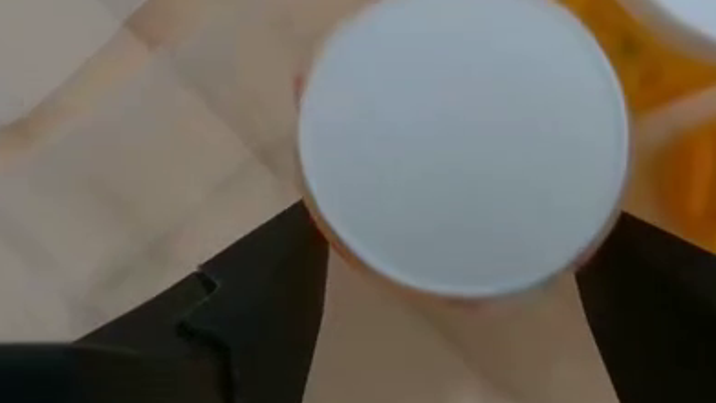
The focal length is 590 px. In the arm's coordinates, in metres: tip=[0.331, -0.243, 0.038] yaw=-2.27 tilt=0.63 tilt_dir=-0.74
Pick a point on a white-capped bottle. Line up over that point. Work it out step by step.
White-capped bottle: at (464, 132)
Where the gripper would land: (458, 218)
Gap right in the image: about -0.004 m
Gap up in the image: about 0.006 m
Image right, in the arm's axes = (cos(yaw), sin(yaw)) = (cos(-2.27), sin(-2.27)) = (-0.644, -0.765)
Image up, in the arm's axes = (-sin(yaw), cos(yaw)) = (0.765, -0.644)
Move = gap right * image right + gap up * image up = -0.004 * (-0.644, -0.765) + 0.006 * (0.765, -0.644) = (0.007, -0.001) m
New position = tip + move = (0.331, -0.243) + (0.007, -0.001) = (0.338, -0.244) m
Length of the move = sqrt(0.007^2 + (-0.001)^2) = 0.007 m
Lined up to begin with (within 0.02 m)? 0.007 < 0.02, so yes
